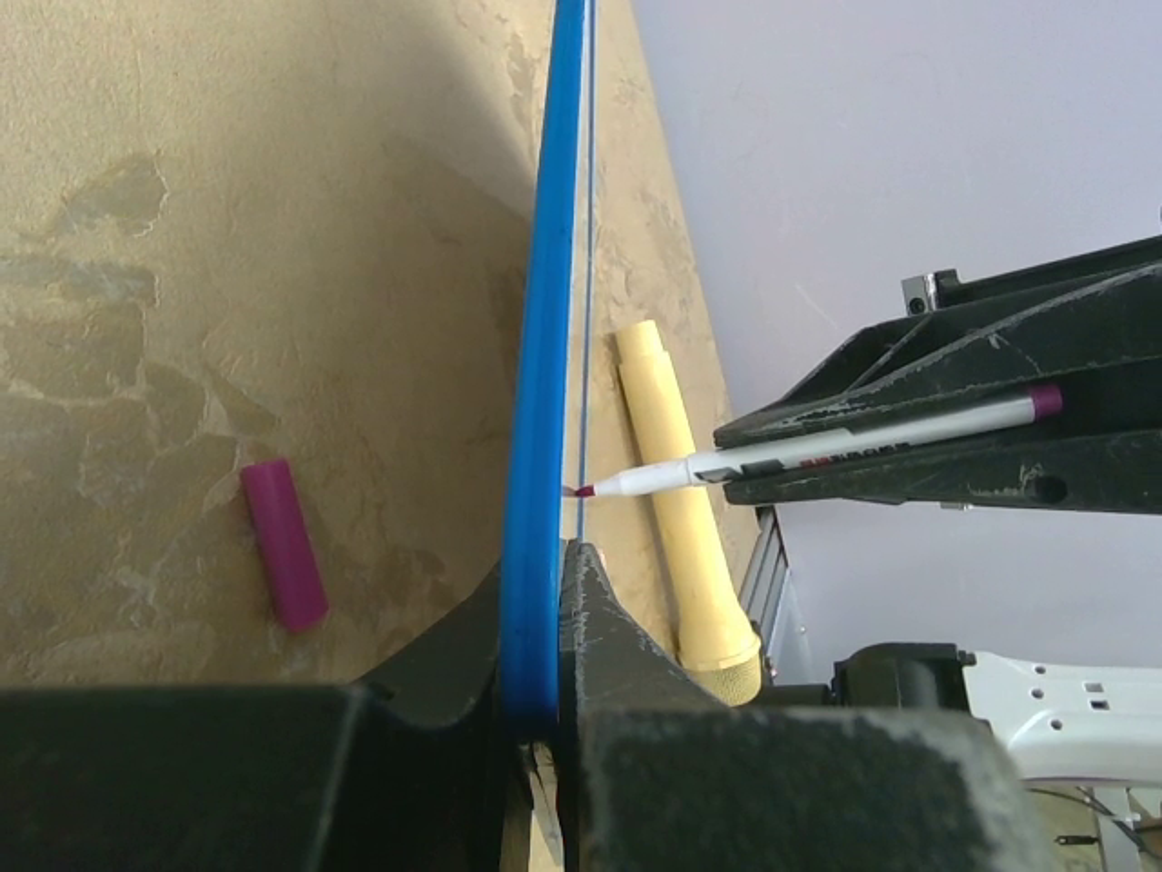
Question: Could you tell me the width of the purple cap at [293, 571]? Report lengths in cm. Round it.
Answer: About 1 centimeter

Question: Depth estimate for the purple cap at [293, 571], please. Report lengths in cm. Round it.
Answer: About 17 centimeters

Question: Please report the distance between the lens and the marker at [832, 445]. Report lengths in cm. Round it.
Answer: About 19 centimeters

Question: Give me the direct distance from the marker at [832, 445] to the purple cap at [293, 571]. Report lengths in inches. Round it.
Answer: About 6 inches

